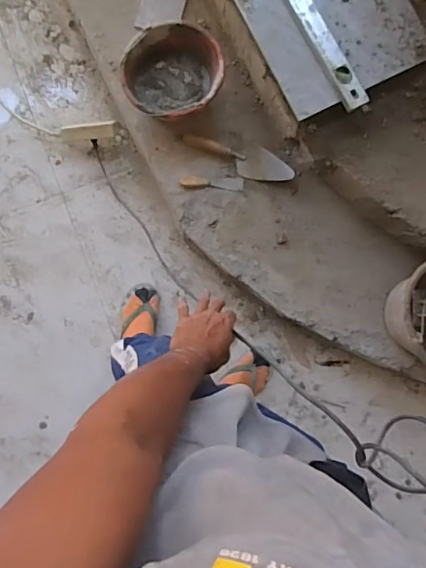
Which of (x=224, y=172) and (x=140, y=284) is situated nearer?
(x=224, y=172)

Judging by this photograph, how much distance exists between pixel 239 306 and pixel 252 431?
33.64 inches

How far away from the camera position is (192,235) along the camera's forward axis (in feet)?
4.084

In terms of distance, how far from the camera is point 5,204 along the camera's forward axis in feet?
4.493

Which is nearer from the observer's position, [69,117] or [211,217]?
[211,217]

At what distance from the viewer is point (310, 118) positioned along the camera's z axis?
1.071 m

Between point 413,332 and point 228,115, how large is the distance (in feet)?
2.393

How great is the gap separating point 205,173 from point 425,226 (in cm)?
55.8

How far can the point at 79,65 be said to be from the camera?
1.359 meters

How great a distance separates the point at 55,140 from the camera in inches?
53.06

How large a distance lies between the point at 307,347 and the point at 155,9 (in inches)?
41.03

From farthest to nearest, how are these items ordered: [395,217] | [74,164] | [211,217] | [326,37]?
[74,164] > [211,217] > [395,217] > [326,37]

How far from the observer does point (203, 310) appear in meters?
0.751

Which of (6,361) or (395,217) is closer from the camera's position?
(395,217)

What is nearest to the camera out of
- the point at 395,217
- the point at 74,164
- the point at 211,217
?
the point at 395,217

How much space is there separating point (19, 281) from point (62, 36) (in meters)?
0.746

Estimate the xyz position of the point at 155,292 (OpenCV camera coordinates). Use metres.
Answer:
(-0.167, 0.017, 1.384)

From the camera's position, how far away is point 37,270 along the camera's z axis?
54.46 inches

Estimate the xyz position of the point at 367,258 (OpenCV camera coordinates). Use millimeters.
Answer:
(407, -73, 1267)

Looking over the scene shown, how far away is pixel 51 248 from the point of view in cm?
138.3

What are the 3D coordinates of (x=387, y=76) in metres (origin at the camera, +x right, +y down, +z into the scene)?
(0.400, -0.480, 1.051)

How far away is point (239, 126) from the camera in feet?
4.196

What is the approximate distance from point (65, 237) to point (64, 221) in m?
0.049
